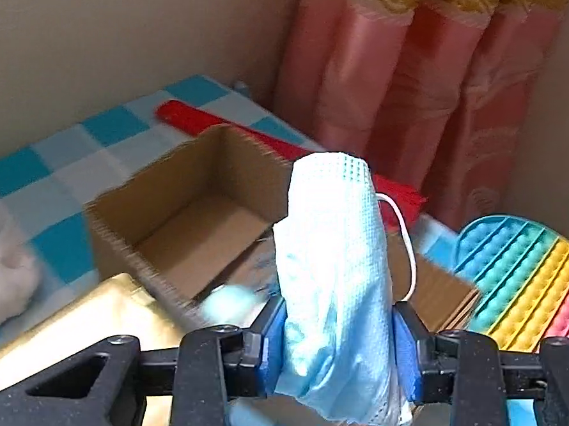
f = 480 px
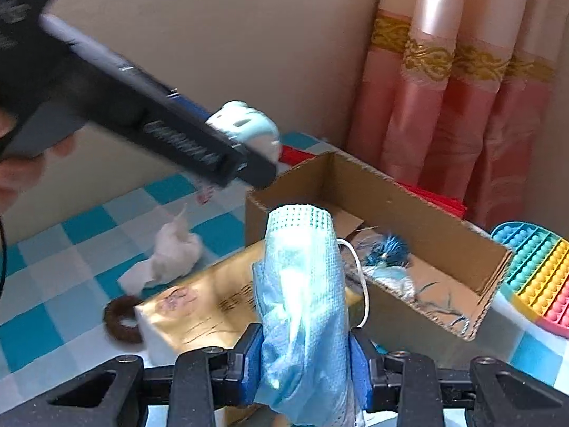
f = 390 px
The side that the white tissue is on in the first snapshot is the left.
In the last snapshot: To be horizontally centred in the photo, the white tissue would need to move right.
